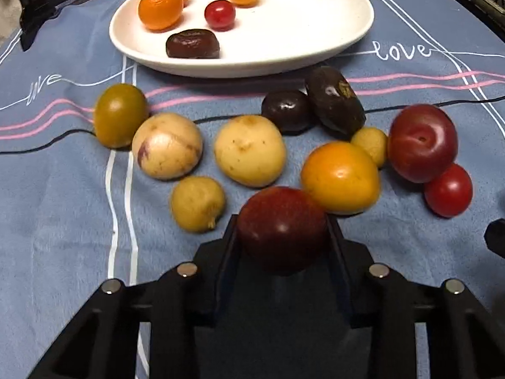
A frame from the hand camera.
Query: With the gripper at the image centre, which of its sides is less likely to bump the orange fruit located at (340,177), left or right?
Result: Left
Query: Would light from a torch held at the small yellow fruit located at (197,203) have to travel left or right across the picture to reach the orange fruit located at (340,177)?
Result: Right
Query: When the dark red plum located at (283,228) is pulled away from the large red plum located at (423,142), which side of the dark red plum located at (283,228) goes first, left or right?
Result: Left
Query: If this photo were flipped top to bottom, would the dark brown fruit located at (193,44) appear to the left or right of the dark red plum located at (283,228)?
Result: Left
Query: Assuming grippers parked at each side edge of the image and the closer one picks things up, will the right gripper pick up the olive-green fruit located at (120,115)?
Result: No
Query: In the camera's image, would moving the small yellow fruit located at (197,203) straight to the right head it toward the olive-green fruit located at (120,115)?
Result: No
